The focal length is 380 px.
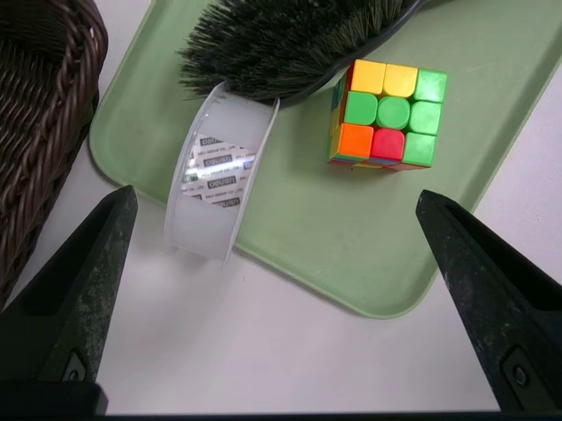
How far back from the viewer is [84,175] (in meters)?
0.275

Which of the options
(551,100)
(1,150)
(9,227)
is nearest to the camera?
(9,227)

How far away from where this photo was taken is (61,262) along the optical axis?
8.4 centimetres

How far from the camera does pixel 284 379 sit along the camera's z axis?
0.943 ft

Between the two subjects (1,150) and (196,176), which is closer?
(196,176)

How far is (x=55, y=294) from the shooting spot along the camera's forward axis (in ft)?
0.249

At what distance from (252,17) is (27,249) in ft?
0.734

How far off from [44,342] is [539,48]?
0.339 metres

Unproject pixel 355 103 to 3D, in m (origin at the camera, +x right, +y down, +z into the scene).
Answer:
(0.042, -0.062, 0.221)

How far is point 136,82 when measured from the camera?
27.0 cm

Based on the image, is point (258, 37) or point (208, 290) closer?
point (258, 37)

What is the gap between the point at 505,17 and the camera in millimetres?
277

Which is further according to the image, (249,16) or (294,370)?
(294,370)

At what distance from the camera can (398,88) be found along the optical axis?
221 mm

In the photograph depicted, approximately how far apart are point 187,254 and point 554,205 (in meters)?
0.270

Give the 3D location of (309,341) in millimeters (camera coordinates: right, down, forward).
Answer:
(21, 99, 287)

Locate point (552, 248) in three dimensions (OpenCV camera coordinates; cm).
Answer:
(19.7, 2.8, 28.9)

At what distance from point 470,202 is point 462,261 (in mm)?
198

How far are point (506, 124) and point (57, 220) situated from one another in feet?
1.113

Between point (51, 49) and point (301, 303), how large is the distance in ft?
0.828

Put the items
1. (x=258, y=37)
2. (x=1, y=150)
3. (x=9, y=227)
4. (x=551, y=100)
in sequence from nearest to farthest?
(x=9, y=227) < (x=258, y=37) < (x=1, y=150) < (x=551, y=100)

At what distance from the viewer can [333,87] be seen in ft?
0.903

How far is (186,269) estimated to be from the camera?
0.281 metres
